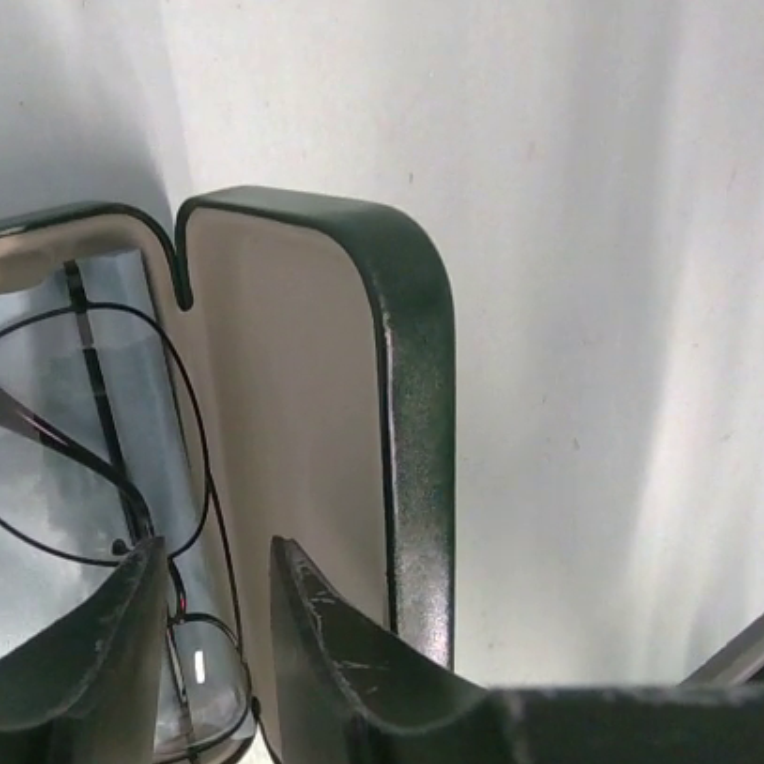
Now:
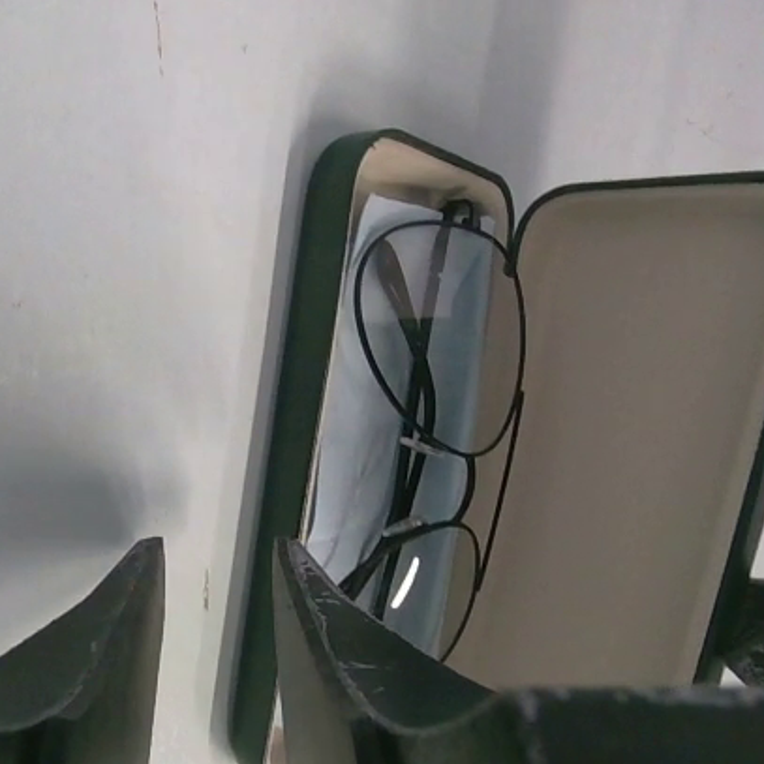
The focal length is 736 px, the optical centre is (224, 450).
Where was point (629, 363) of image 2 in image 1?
[287, 441]
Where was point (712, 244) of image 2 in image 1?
[304, 312]
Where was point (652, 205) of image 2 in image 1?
[251, 241]
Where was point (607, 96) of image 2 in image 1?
out of view
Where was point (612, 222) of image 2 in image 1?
[232, 255]
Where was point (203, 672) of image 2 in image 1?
out of view
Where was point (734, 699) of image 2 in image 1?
on the gripper
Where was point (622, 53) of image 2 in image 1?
out of view
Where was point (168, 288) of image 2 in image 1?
out of view
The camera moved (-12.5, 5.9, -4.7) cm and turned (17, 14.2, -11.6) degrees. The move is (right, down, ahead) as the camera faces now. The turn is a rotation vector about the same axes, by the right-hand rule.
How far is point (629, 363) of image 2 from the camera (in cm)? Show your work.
Same point in image 1: (287, 441)
Lens distortion: small
With the camera's turn undone = (287, 441) rotated by (-17, -14.2, 11.6) degrees = (79, 660)
Shift in x = 79 - 629 = -550 px
Pixels from centre = 79 - 224 = -145 px
Depth = (focal length * move right - pixels from centre * move ahead) / shift = (736 * (-12.5) - (-145) * (-4.7)) / (-550) = (-9200 - 681.5) / (-550) = -9881.5 / (-550) = 18.0 cm
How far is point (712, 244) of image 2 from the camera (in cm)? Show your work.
Same point in image 1: (304, 312)
Lens distortion: small
With the camera's turn undone = (304, 312) rotated by (-17, -14.2, 11.6) degrees = (124, 532)
Shift in x = 124 - 712 = -588 px
Pixels from centre = 124 - 224 = -100 px
Depth = (focal length * move right - pixels from centre * move ahead) / shift = (736 * (-12.5) - (-100) * (-4.7)) / (-588) = (-9200 - 470) / (-588) = -9670 / (-588) = 16.4 cm
